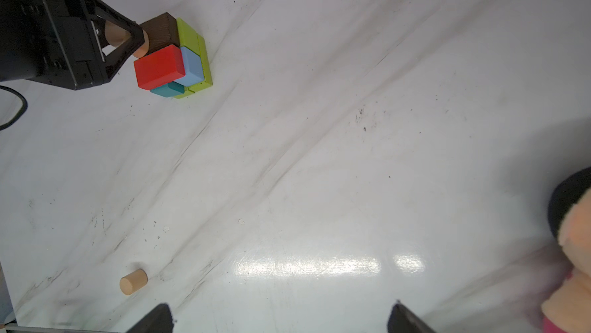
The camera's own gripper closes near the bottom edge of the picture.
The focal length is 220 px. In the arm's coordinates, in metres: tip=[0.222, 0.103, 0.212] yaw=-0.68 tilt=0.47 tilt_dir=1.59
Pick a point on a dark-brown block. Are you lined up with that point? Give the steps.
Dark-brown block: at (161, 27)
Where the gripper would land: (325, 213)
Error right in the picture ≈ -0.182 m
Error up in the picture ≈ 0.206 m
Picture right, in the arm's axes = (cos(yaw), sin(yaw)) = (cos(-0.68), sin(-0.68)) = (0.778, -0.629)
Picture up, in the arm's axes = (-sin(yaw), cos(yaw)) = (0.629, 0.778)
Move = error right × picture right + error up × picture up = -0.182 × (0.778, -0.629) + 0.206 × (0.629, 0.778) = (-0.012, 0.275) m
Target = tip + move = (0.222, 0.103) + (-0.012, 0.275) = (0.210, 0.378) m
Length of the move = √((-0.012)² + 0.275²) = 0.275 m
Lined up (within 0.02 m)? 0.275 ≥ 0.02, so no
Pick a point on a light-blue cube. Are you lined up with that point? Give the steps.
Light-blue cube: at (194, 75)
Where the gripper would land: (325, 213)
Error right in the picture ≈ -0.160 m
Error up in the picture ≈ 0.161 m
Picture right, in the arm's axes = (cos(yaw), sin(yaw)) = (cos(-0.68), sin(-0.68)) = (0.778, -0.629)
Picture up, in the arm's axes = (-sin(yaw), cos(yaw)) = (0.629, 0.778)
Move = error right × picture right + error up × picture up = -0.160 × (0.778, -0.629) + 0.161 × (0.629, 0.778) = (-0.023, 0.226) m
Target = tip + move = (0.222, 0.103) + (-0.023, 0.226) = (0.199, 0.329) m
Length of the move = √((-0.023)² + 0.226²) = 0.227 m
Lined up (within 0.02 m)? 0.227 ≥ 0.02, so no
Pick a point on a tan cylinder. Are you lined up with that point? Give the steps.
Tan cylinder: at (134, 280)
Where the gripper would land: (325, 213)
Error right in the picture ≈ -0.309 m
Error up in the picture ≈ -0.122 m
Picture right, in the arm's axes = (cos(yaw), sin(yaw)) = (cos(-0.68), sin(-0.68)) = (0.778, -0.629)
Picture up, in the arm's axes = (-sin(yaw), cos(yaw)) = (0.629, 0.778)
Move = error right × picture right + error up × picture up = -0.309 × (0.778, -0.629) + (-0.122) × (0.629, 0.778) = (-0.317, 0.099) m
Target = tip + move = (0.222, 0.103) + (-0.317, 0.099) = (-0.095, 0.202) m
Length of the move = √((-0.317)² + 0.099²) = 0.332 m
Lined up (within 0.02 m)? 0.332 ≥ 0.02, so no
